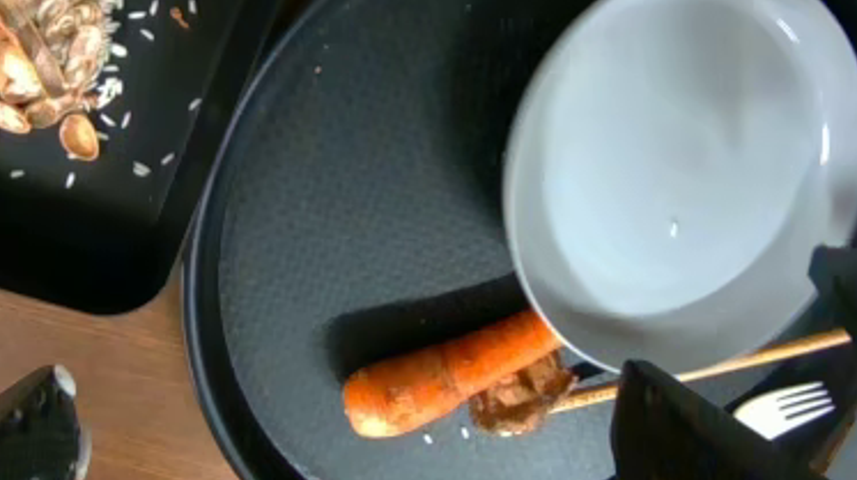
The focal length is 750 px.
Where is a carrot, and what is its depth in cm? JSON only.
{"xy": [412, 386], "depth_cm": 33.4}
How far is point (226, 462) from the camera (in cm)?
35.6
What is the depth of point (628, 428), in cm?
9.2
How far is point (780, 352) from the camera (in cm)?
38.1
